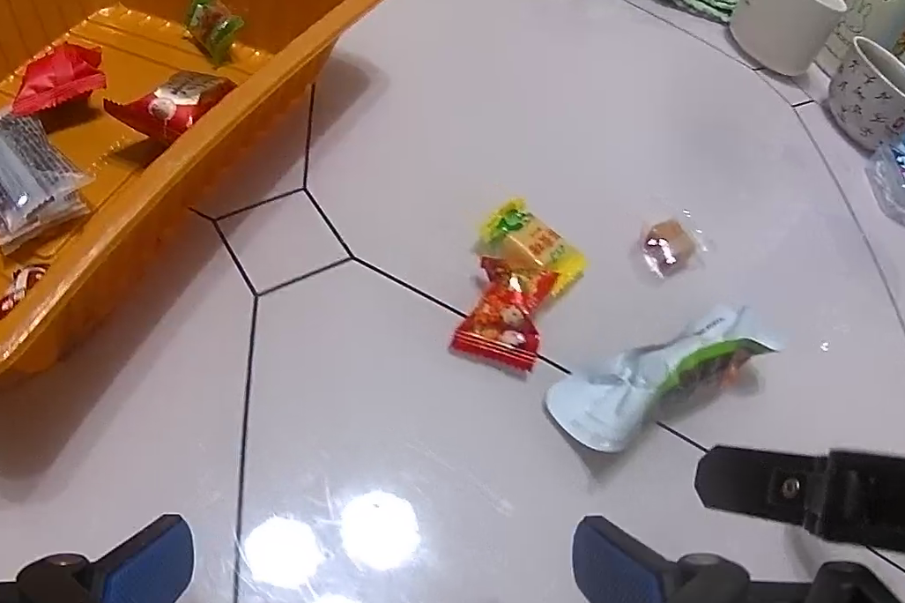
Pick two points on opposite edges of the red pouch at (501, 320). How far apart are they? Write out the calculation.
True span: about 3.9 cm
Opposite edges: (490, 360), (518, 268)
Span in pixels = sqrt((518 - 490)^2 + (360 - 268)^2) = 96 px
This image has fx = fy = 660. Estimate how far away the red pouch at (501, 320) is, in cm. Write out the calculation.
Depth = focal length * true span / span in pixels = 660 * 3.9 / 96 = 26.8 cm
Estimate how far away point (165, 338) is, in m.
0.245
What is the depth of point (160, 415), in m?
0.230
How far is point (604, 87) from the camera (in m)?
0.375
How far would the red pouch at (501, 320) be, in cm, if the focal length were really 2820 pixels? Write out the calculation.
Depth = focal length * true span / span in pixels = 2820 * 3.9 / 96 = 114.6 cm
